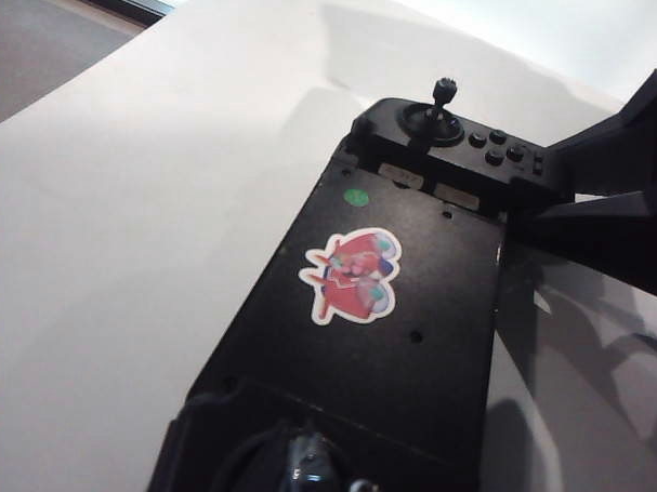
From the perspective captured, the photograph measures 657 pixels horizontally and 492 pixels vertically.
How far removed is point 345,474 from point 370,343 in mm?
45

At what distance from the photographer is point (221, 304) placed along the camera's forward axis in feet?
0.596

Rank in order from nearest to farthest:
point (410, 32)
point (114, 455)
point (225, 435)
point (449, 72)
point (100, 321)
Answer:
point (225, 435) → point (114, 455) → point (100, 321) → point (449, 72) → point (410, 32)

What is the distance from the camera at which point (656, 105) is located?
8.25 inches

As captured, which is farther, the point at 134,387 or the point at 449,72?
the point at 449,72

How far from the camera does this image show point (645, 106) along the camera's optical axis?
21.1 cm

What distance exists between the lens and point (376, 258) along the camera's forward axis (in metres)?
0.175

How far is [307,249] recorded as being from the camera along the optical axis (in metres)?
0.172

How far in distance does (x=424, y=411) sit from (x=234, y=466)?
56mm

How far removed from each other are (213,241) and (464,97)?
0.714 ft

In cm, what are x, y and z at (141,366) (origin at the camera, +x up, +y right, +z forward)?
(-3.8, -6.0, 16.0)

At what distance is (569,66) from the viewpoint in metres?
0.455

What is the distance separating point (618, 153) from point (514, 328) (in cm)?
9.7

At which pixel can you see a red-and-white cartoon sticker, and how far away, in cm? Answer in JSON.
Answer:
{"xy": [354, 276], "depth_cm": 16.8}

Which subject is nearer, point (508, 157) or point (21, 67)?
point (508, 157)

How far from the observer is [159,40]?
0.931 feet

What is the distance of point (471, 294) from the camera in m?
0.174

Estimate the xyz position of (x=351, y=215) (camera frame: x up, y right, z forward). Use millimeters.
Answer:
(12, 9, 188)
